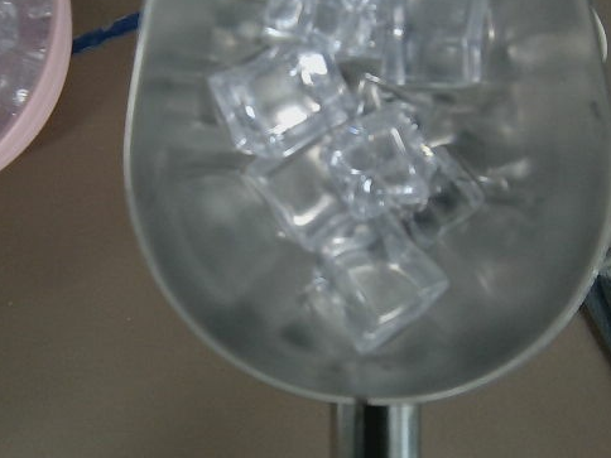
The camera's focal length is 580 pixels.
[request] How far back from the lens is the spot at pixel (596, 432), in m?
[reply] The spot at pixel (596, 432) sits about 0.365 m away.
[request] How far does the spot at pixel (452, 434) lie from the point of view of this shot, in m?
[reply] I'd estimate 0.360 m.
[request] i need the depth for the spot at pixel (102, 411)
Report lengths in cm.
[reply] Around 34.8 cm.
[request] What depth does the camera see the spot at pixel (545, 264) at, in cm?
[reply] It's about 15.1 cm away.
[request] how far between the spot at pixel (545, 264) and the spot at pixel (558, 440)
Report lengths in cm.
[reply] Somewhere around 26.4 cm.
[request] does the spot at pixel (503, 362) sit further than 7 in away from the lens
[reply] nope
